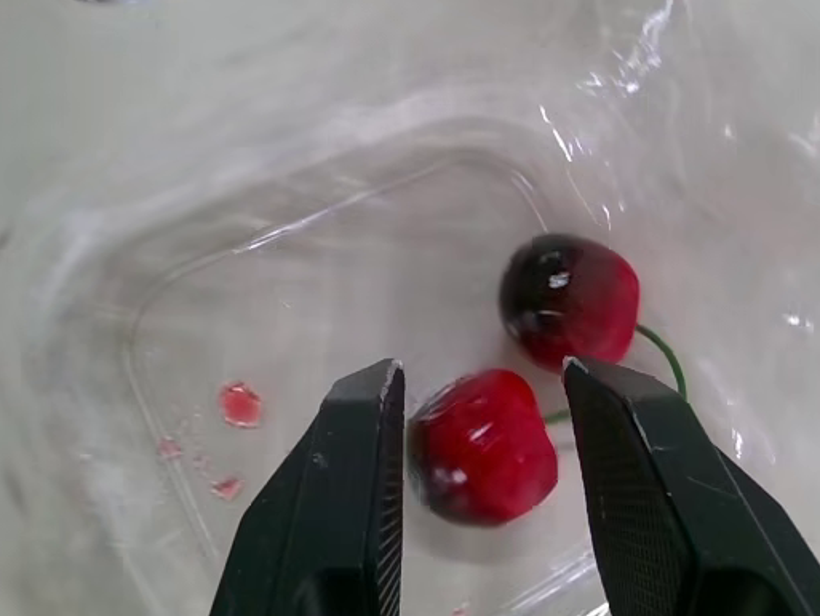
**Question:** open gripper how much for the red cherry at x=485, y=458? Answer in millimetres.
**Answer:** about 25 mm

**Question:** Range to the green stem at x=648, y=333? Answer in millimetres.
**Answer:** about 152 mm

